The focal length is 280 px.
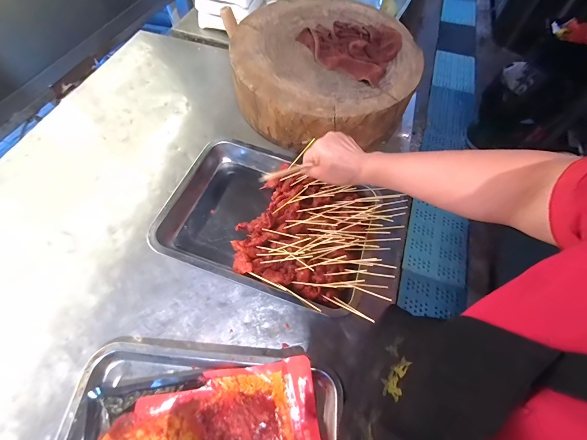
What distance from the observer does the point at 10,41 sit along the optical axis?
1252 millimetres

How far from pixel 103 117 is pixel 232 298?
51.8 centimetres

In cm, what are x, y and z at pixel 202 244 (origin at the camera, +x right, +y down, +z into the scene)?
(-15.9, 4.3, 48.6)

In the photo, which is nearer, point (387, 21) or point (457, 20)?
point (387, 21)

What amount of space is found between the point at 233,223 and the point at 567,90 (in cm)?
176.2

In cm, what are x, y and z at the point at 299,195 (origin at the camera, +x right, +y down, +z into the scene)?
(1.0, -4.5, 51.7)

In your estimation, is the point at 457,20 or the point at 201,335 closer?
the point at 201,335

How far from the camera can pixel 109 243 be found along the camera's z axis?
485 mm

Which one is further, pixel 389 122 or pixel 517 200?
pixel 389 122

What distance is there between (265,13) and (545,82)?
1461 millimetres

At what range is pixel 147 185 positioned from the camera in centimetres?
54.5

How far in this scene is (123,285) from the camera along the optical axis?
44.7cm

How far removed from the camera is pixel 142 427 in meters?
0.358

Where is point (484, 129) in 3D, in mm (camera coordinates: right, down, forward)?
(1092, -519, 1624)

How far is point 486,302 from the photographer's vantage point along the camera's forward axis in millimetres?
226

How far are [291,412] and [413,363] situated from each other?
0.206 meters

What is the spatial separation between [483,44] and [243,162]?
2370mm

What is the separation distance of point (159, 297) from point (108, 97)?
1.688 ft

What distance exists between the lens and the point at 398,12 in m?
1.295

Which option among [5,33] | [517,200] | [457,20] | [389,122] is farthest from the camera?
[457,20]

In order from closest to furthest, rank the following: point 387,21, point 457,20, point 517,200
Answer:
point 517,200 < point 387,21 < point 457,20

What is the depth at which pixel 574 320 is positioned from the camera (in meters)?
0.173

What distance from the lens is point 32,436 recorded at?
0.349m
